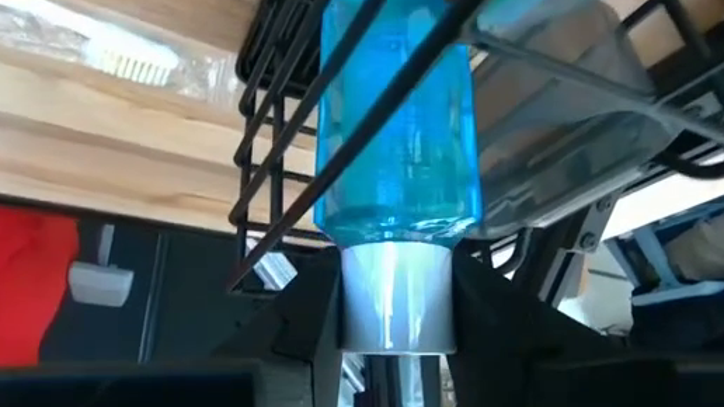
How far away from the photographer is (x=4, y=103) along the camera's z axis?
20.2 centimetres

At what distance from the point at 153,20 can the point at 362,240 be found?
0.443 feet

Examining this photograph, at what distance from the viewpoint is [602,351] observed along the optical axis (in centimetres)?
5.9

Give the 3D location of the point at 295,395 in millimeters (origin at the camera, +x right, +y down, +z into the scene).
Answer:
(-7, 20, 49)

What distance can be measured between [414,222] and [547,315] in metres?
0.027

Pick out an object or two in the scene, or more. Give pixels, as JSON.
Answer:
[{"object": "blue clear bottle", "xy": [416, 163]}]

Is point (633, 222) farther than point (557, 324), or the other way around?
point (633, 222)

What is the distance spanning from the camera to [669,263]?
1353 mm

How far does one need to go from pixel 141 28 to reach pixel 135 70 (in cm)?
2.5

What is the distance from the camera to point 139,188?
0.920ft

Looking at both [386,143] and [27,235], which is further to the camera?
[27,235]

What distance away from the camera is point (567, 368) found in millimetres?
53

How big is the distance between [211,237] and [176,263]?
1.516 m

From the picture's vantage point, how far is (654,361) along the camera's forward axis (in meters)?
0.039

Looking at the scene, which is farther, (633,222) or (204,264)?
(204,264)

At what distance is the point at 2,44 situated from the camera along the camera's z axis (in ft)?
0.564

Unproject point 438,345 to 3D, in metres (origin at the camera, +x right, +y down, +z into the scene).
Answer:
(0.014, 0.026, 0.083)

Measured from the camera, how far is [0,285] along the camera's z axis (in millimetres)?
598
